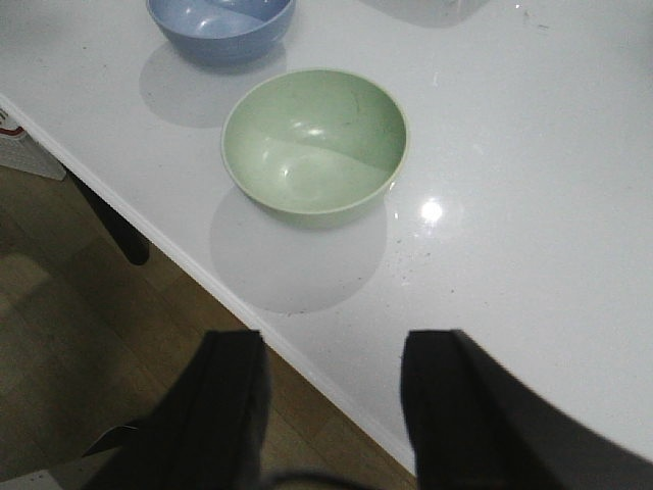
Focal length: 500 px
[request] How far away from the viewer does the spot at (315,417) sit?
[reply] Around 42.3 in.
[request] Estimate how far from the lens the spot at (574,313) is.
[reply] Around 13.6 in.
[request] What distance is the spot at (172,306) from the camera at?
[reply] Around 47.4 in.
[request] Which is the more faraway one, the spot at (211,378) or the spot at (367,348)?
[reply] The spot at (367,348).
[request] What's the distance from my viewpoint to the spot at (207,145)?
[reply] Around 17.0 in.
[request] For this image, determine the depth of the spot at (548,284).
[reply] Around 14.1 in.
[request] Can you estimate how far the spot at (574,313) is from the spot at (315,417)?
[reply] Around 32.4 in.
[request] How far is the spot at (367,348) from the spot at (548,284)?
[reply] Around 5.4 in.
